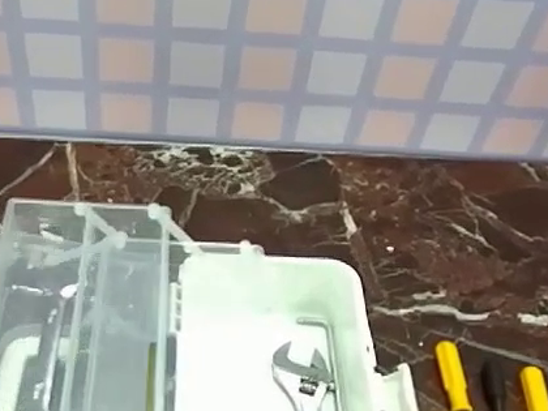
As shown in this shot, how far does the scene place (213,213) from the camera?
0.738 metres

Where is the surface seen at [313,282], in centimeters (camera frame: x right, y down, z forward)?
(3.5, 7.0, 62.4)

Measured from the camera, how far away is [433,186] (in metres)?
0.823

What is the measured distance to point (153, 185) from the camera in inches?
29.81

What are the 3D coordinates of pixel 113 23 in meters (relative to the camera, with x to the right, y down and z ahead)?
(-0.170, -0.190, 0.742)

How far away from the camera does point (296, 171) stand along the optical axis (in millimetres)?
804

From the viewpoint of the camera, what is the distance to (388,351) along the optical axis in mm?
645

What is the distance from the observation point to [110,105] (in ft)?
2.651

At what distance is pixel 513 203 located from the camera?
824 millimetres

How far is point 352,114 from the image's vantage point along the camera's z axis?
0.847m

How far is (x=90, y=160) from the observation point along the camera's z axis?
0.769 m

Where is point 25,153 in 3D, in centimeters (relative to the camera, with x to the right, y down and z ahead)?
(-27.7, -5.9, 75.7)
